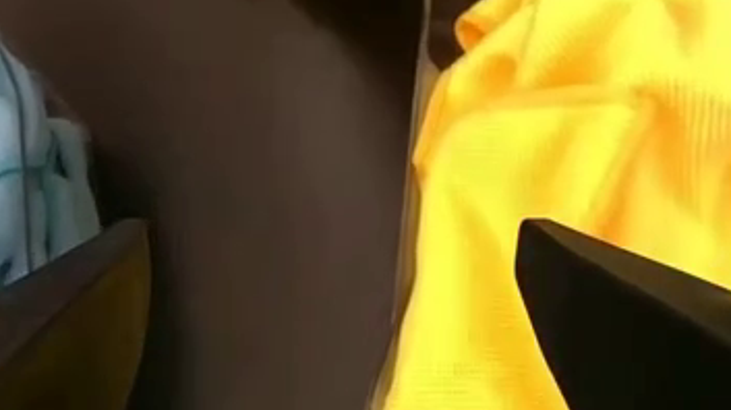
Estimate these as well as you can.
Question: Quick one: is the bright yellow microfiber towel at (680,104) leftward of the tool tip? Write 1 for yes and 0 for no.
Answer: 0

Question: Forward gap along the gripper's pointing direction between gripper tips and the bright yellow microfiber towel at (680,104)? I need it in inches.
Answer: 2.8

